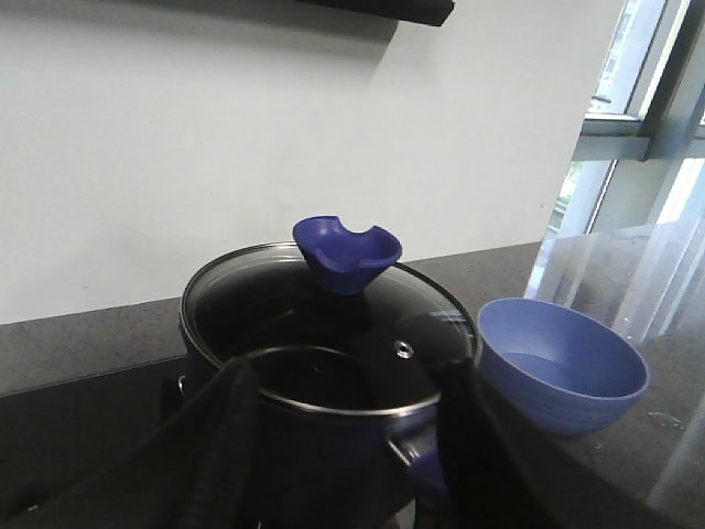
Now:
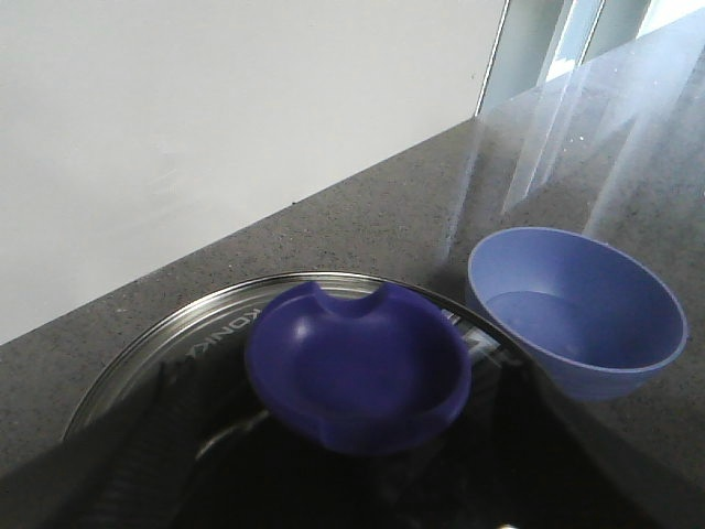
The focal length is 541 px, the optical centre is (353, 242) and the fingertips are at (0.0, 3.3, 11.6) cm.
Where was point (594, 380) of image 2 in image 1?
[560, 401]
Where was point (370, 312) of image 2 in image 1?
[361, 236]
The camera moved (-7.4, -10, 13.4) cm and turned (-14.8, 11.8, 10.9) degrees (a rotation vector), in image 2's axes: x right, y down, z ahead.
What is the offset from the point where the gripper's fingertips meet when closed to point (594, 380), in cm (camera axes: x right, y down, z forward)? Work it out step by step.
In image 1: (560, 401)
Lens distortion: small
Without the rotation = (560, 401) rotated by (14.8, -11.8, -10.9) degrees = (447, 225)
Parallax in y = 225 − 380 = -155 px
Pixels from centre = 225 − 242 = -17 px
Depth = (focal length × move down − pixels from centre × move ahead) ÷ parallax = (541 × (-10) − (-17) × 13.4) ÷ (-155) = (-5410 − (-227.8)) ÷ (-155) = -5182.2 ÷ (-155) = 33.4 cm
Right of the camera ≈ 14.7 cm
Down from the camera ≈ 8.4 cm
From the fingertips = (right, down, depth) − fingertips = (14.7, 8.4, 33.4) − (0.0, 3.3, 11.6) = (14.7, 5.1, 21.8) cm
Would closing now pinch that exact spot? no
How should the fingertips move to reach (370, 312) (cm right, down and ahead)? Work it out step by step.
In image 1: (361, 236)
Lens distortion: small
Without the rotation = (361, 236) rotated by (14.8, -11.8, -10.9) degrees = (231, 101)
Parallax in y = 101 − 312 = -211 px
Pixels from centre = 101 − 242 = -141 px
Depth = (focal length × move down − pixels from centre × move ahead) ÷ parallax = (541 × (-10) − (-141) × 13.4) ÷ (-211) = (-5410 − (-1889.4)) ÷ (-211) = -3520.6 ÷ (-211) = 16.7 cm
Right of the camera = (x − centre x) × depth ÷ focal length = (370 − 353) × 16.7 ÷ 541 = 0.5 cm
Down from the camera = (y − centre y) × depth ÷ focal length = (312 − 242) × 16.7 ÷ 541 = 2.2 cm
From the fingertips = (right, down, depth) − fingertips = (0.5, 2.2, 16.7) − (0.0, 3.3, 11.6) = (0.5, -1.1, 5.1) cm
Would closing now pinch that exact spot? no
